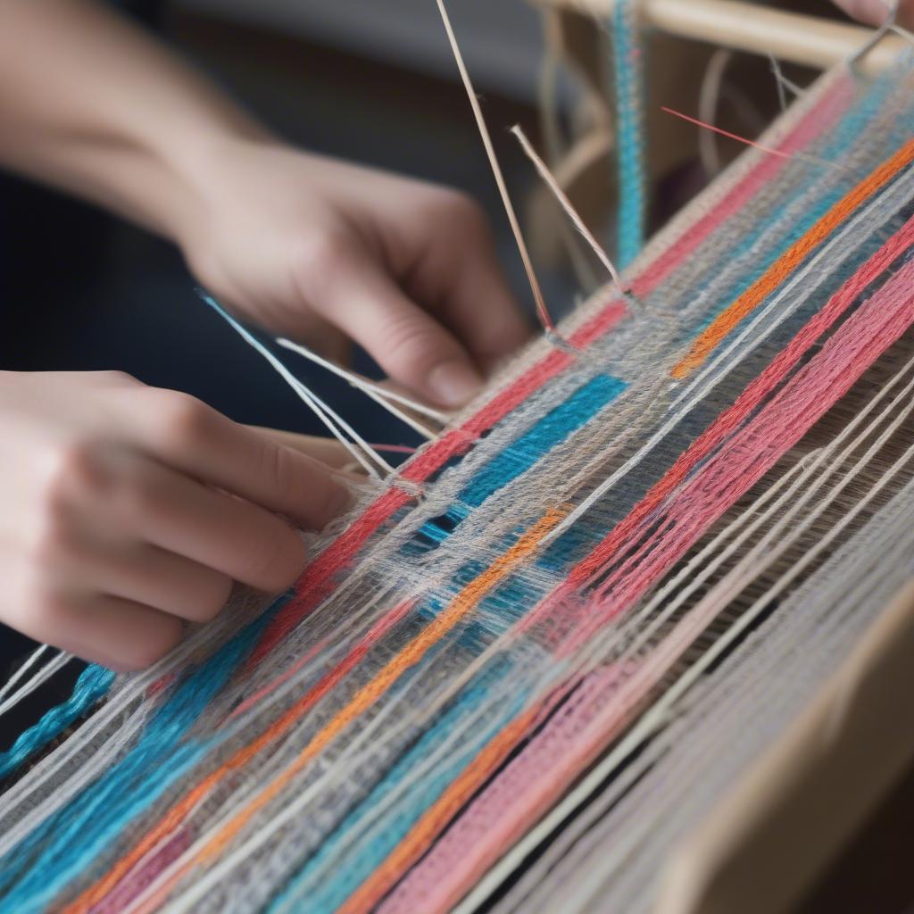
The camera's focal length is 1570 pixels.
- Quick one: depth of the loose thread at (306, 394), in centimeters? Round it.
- about 38 cm
